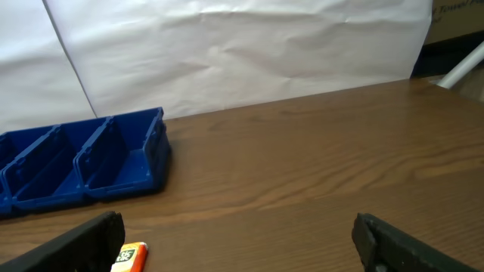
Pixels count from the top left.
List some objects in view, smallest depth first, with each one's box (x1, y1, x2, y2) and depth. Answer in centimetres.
blue plastic bin: [1, 118, 106, 211], 39.6 cm
blue plastic bin: [75, 108, 170, 199], 47.9 cm
white paper sheet: [0, 0, 95, 133], 53.3 cm
white paper sheet: [48, 0, 431, 117], 53.5 cm
brown cardboard box: [424, 0, 484, 45], 70.4 cm
white pole: [437, 42, 484, 88], 70.6 cm

